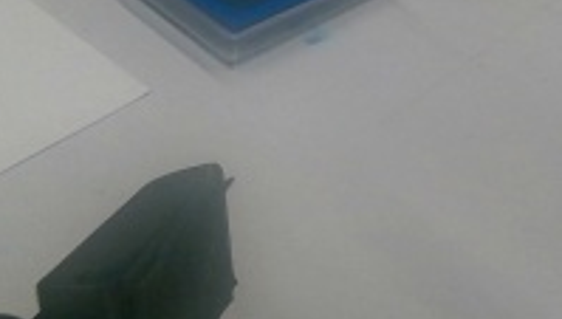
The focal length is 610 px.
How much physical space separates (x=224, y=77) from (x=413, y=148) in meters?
0.068

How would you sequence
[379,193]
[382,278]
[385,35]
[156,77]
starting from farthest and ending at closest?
[385,35] → [156,77] → [379,193] → [382,278]

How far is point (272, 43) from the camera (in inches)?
8.89

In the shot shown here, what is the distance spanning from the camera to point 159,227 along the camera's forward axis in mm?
81

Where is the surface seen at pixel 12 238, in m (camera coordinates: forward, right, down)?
(0.163, -0.064, 0.020)

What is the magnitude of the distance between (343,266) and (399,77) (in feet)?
0.290

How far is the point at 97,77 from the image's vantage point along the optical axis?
20.5cm

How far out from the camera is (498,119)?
0.219 metres

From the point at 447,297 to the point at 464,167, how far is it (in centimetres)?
5.3

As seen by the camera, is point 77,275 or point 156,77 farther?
point 156,77

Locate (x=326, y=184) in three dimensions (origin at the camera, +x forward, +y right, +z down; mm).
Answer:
(187, 14, 8)

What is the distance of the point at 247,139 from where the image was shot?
0.641 feet

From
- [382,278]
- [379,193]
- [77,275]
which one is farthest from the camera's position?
[379,193]

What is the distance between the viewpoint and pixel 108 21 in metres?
0.224

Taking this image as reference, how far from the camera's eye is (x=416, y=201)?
0.187m

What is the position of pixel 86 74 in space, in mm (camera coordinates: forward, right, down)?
(205, -58, -26)

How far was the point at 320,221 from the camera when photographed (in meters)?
0.177

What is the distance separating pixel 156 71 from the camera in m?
0.210

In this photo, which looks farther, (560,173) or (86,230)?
(560,173)

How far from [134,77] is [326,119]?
0.203 ft

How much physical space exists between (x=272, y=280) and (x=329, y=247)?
0.019 meters

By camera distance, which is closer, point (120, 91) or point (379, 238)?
point (379, 238)

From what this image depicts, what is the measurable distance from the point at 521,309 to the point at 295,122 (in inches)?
3.62
